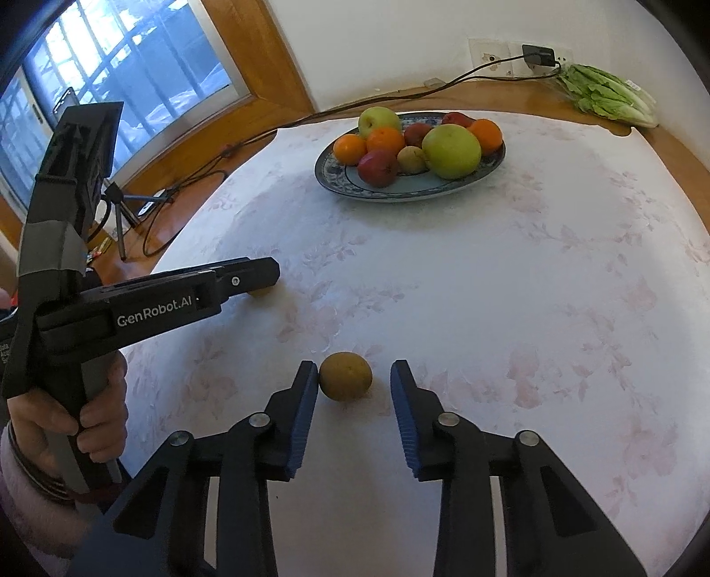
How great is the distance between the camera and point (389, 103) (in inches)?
14.74

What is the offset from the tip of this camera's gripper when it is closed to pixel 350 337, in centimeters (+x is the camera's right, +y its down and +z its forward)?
(-0.4, -1.5, 2.0)

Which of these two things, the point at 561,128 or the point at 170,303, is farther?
the point at 561,128

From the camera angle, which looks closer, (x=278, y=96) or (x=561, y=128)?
(x=561, y=128)

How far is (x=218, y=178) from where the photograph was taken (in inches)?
15.58

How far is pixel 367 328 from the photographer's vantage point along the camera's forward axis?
5.88 inches

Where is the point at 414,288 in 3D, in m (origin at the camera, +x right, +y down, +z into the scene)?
(0.033, -0.006, 0.154)

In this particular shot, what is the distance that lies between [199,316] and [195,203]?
0.37 m

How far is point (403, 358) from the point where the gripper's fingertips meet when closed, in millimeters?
24

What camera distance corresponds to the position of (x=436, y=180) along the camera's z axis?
19.7cm

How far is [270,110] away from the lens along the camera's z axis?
417 mm

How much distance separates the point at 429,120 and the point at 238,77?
435mm

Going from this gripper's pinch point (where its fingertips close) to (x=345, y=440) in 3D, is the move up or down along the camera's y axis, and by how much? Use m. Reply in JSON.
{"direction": "down", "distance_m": 0.031}

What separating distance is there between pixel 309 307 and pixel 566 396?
0.505 feet

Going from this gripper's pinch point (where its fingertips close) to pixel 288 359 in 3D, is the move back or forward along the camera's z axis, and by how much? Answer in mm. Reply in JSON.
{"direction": "forward", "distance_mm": 23}

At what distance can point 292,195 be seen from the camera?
25.3 centimetres

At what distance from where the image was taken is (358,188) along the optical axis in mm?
216

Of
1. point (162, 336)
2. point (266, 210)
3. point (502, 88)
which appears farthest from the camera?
point (502, 88)

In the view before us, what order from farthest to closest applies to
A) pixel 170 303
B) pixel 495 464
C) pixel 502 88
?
pixel 502 88 > pixel 170 303 > pixel 495 464

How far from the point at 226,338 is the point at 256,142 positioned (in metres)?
0.43

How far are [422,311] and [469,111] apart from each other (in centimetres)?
31.5

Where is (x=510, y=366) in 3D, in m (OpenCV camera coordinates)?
(0.074, 0.033, 0.114)

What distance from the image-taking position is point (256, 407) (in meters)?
0.14

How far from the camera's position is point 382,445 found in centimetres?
11.3

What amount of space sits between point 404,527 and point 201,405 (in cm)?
14.2

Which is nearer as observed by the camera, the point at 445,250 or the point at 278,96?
the point at 445,250

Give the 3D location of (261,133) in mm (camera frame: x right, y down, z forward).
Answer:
(-186, -324, 447)
